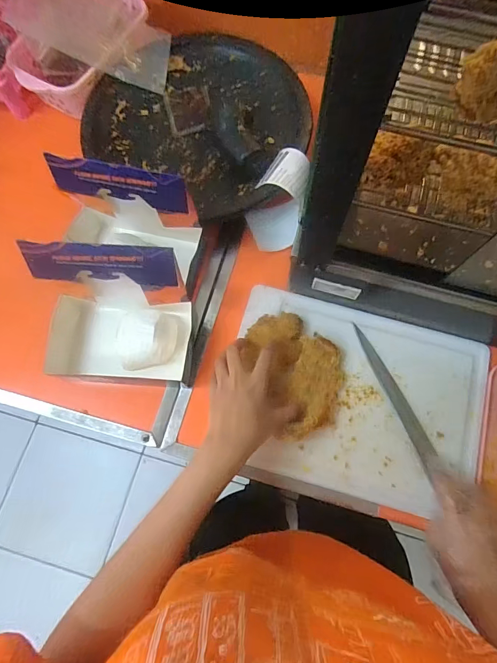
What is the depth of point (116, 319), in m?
0.416
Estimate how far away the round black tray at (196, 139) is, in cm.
60.7
